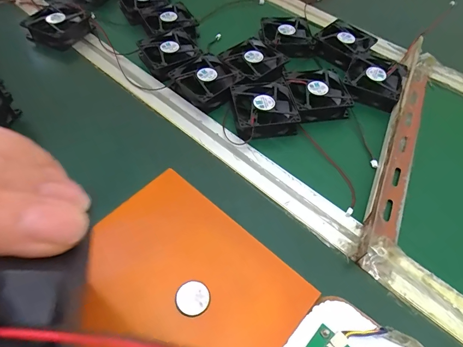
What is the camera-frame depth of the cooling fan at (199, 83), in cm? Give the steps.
Opposite edges: (177, 67), (227, 101)
Real size across the view: about 8.7 cm
Size in pixels = sqrt((227 - 177)^2 + (101 - 67)^2) = 60 px
Focal length: about 320 px
Distance = focal length * real size / size in pixels = 320 * 8.7 / 60 = 46.4 cm
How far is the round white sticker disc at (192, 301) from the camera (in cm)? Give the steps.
Opposite edges: (192, 280), (192, 317)
Real size across the view: about 3.2 cm
Size in pixels = 317 - 280 = 37 px
Distance = focal length * real size / size in pixels = 320 * 3.2 / 37 = 27.7 cm
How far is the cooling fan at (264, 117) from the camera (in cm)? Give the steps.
Opposite edges: (233, 118), (298, 110)
Real size across the view: about 8.8 cm
Size in pixels = sqrt((298 - 233)^2 + (118 - 110)^2) = 65 px
Distance = focal length * real size / size in pixels = 320 * 8.8 / 65 = 43.3 cm
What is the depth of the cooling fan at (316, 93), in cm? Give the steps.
Opposite edges: (284, 73), (348, 117)
Real size across the view: about 11.0 cm
Size in pixels = sqrt((348 - 284)^2 + (117 - 73)^2) = 78 px
Distance = focal length * real size / size in pixels = 320 * 11.0 / 78 = 45.1 cm
